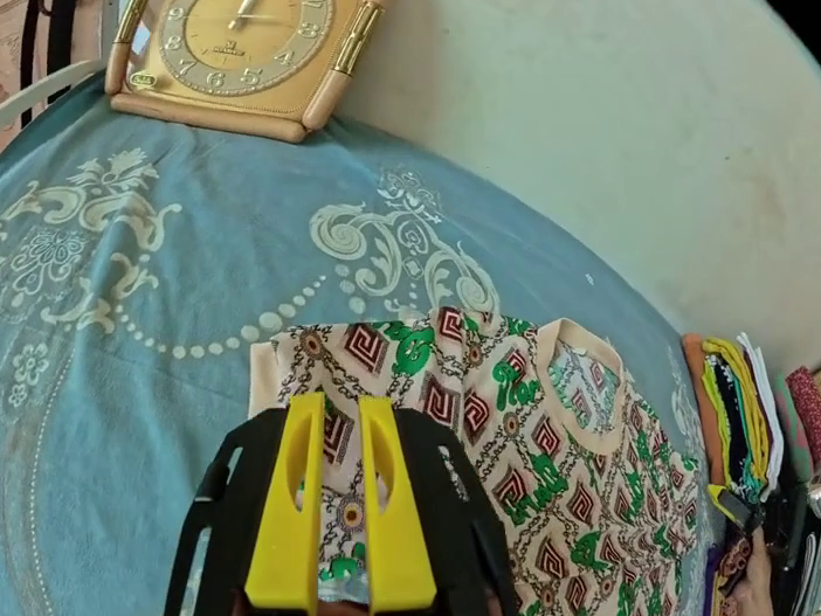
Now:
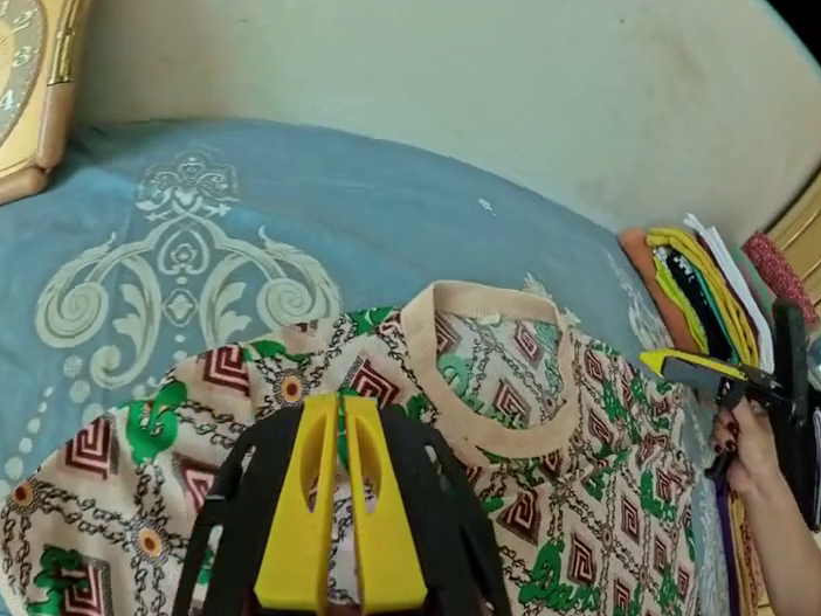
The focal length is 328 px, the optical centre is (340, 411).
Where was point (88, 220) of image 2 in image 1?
[341, 183]
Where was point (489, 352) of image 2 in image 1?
[574, 369]
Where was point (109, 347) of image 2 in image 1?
[368, 270]
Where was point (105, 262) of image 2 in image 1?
[361, 218]
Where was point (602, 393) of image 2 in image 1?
[637, 438]
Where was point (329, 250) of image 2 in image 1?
[496, 273]
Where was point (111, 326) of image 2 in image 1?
[369, 259]
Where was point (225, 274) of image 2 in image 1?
[437, 260]
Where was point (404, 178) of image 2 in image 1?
[541, 242]
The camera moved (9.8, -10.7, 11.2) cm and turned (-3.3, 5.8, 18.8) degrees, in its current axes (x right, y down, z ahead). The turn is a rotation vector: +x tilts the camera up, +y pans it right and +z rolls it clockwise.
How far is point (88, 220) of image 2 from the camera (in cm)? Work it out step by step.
Same point in image 1: (341, 183)
Lens distortion: too large to triangulate
Estimated depth ≈ 20.6 cm
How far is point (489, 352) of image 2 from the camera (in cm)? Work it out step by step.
Same point in image 1: (574, 369)
Lens distortion: too large to triangulate
Estimated depth ≈ 25.7 cm
